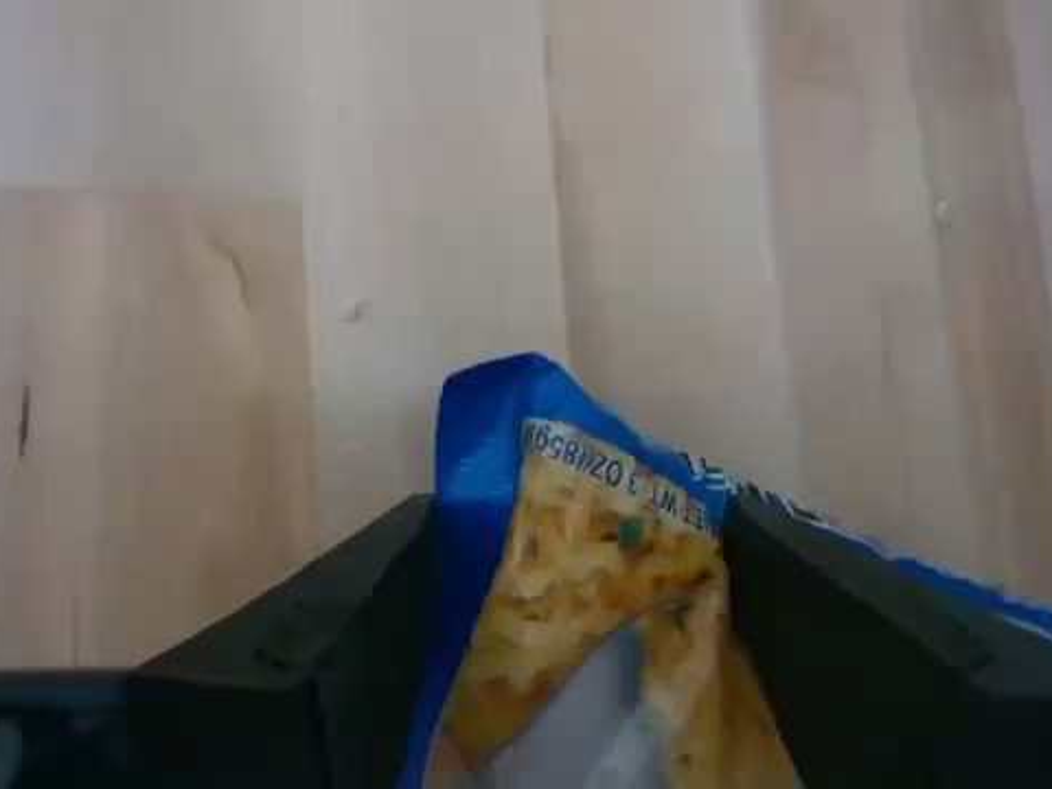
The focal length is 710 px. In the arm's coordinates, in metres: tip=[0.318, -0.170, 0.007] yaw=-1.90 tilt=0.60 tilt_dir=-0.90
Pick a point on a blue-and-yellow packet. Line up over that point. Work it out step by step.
Blue-and-yellow packet: at (577, 592)
Going straight down, the gripper lands at: (584, 525)
Offset right in the image ≈ -0.008 m
Offset up in the image ≈ -0.008 m
Image right, in the arm's axes = (cos(yaw), sin(yaw)) = (cos(-1.90), sin(-1.90)) = (-0.323, -0.946)
Image up, in the arm's axes = (-sin(yaw), cos(yaw)) = (0.946, -0.323)
Move = offset right * image right + offset up * image up = -0.008 * (-0.323, -0.946) + (-0.008) * (0.946, -0.323) = (-0.005, 0.010) m
Target = tip + move = (0.318, -0.170) + (-0.005, 0.010) = (0.313, -0.160) m
Length of the move = sqrt((-0.005)^2 + 0.010^2) = 0.011 m
Lined up to begin with (within 0.02 m)? 0.011 < 0.02, so yes
